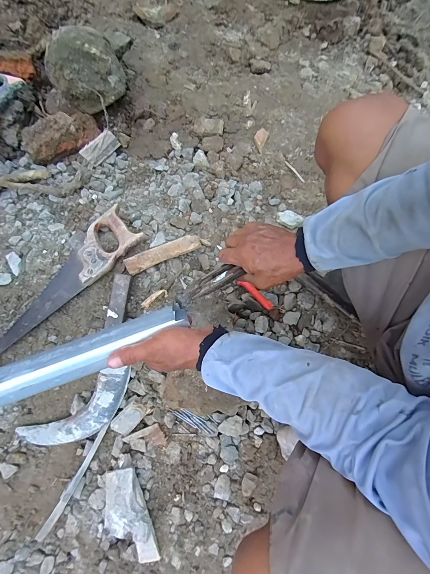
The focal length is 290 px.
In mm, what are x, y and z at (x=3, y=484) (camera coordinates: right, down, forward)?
(-395, 369, 543)

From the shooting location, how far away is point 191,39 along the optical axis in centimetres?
84.7

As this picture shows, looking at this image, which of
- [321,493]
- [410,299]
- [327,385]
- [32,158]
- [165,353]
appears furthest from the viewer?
[32,158]

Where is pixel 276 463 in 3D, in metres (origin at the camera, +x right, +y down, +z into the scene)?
(0.120, 0.342, 0.562)

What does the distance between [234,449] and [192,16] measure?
1.175 metres

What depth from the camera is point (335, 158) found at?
37.2 cm

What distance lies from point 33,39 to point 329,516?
4.072ft

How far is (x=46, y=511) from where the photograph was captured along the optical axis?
55.6 cm

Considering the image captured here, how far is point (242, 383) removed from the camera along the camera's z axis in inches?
12.46

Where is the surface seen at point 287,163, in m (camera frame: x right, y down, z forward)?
(0.189, -0.323, 0.759)

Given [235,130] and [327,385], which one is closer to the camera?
[327,385]

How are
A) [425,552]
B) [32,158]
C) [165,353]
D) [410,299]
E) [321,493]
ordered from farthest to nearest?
[32,158]
[410,299]
[165,353]
[321,493]
[425,552]

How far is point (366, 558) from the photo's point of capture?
0.712 ft

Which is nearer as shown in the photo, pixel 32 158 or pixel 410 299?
pixel 410 299

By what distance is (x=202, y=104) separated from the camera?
31.36 inches

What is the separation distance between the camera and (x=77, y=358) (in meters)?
0.355

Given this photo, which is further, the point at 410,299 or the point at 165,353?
the point at 410,299

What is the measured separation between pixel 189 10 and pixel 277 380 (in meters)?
1.106

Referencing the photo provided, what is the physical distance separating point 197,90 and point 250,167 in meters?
0.294

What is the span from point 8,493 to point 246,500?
1.463ft

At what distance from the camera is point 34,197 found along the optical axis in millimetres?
723

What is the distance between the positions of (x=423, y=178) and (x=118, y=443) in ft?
2.089

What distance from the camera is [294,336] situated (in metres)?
0.631
